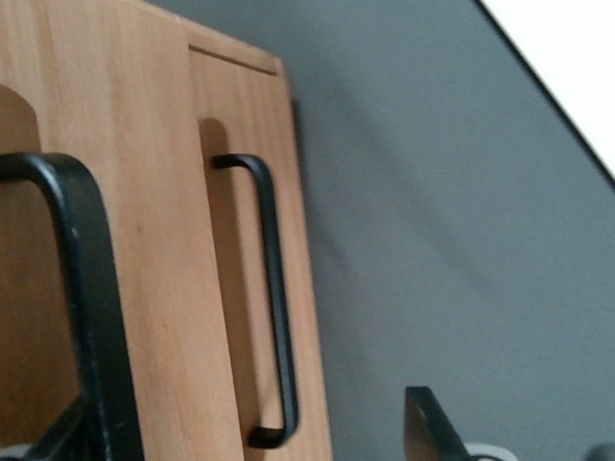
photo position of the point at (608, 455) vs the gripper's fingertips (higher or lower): lower
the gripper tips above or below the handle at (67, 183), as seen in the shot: below
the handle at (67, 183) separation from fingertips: 85 mm
